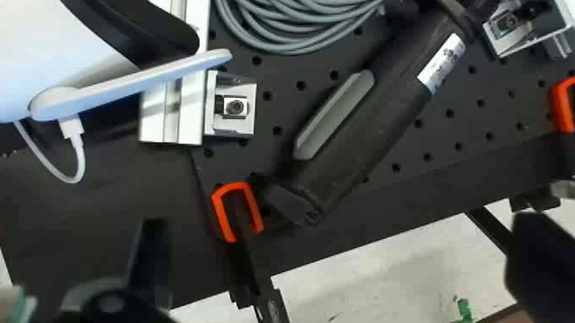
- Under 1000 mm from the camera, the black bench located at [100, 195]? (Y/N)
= Y
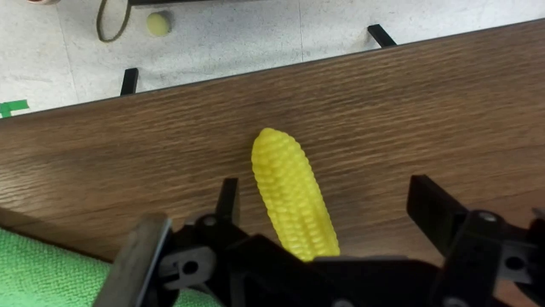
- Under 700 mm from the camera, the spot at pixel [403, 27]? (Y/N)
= N
